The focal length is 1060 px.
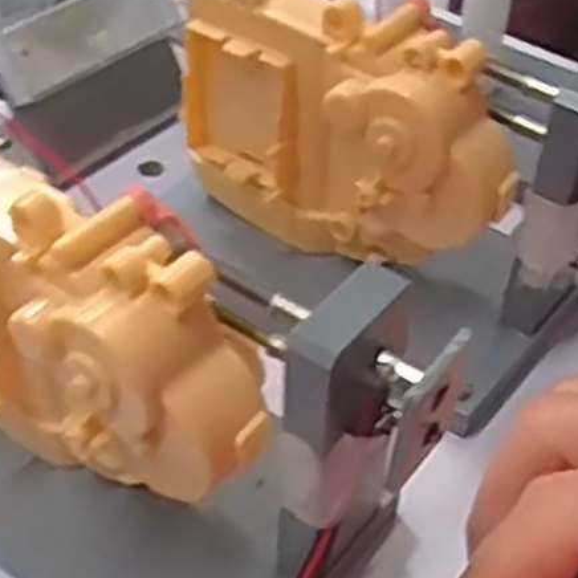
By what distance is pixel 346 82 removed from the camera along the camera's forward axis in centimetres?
25.8

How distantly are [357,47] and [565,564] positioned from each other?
0.13m

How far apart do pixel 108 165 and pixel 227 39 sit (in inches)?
3.45

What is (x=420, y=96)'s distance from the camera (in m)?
0.25

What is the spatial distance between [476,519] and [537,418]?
0.03 metres

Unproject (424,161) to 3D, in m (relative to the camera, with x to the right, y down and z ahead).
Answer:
(0.033, -0.031, 0.256)

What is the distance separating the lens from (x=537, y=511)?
207mm

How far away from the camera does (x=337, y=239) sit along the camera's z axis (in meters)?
0.30

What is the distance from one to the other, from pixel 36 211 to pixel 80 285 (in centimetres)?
1.6

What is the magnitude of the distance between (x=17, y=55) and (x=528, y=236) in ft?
0.52

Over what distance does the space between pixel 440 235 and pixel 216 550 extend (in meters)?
0.10

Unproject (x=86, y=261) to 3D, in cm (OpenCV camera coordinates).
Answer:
(-3.8, -0.5, 20.0)

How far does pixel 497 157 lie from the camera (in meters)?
0.26

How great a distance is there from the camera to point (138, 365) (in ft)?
0.64

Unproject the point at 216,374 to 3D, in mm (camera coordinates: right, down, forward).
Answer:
(-14, 16, 203)

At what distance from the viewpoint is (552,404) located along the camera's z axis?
0.23m

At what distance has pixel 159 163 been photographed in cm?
35.5

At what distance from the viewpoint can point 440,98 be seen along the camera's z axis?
0.25 meters
